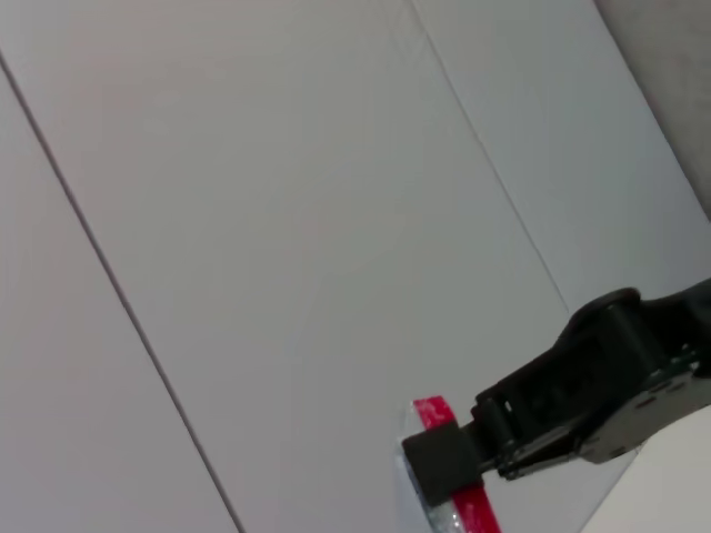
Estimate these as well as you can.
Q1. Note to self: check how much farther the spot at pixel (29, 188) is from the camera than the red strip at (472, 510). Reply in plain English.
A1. It's 20 centimetres farther away.

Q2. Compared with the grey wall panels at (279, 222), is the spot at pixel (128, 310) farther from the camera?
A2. nope

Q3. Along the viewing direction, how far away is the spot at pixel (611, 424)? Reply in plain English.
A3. Approximately 17 centimetres.

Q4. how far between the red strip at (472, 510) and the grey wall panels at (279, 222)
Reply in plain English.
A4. Approximately 33 centimetres.

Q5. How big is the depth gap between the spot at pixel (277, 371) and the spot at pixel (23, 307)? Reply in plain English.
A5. 8 centimetres behind.

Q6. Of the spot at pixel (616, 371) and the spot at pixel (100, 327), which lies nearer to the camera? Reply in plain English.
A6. The nearer one is the spot at pixel (616, 371).

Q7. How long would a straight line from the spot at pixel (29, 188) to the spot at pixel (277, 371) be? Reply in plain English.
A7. Looks like 18 centimetres.

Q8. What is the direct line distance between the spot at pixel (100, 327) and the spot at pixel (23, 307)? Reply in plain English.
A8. It comes to 4 centimetres.

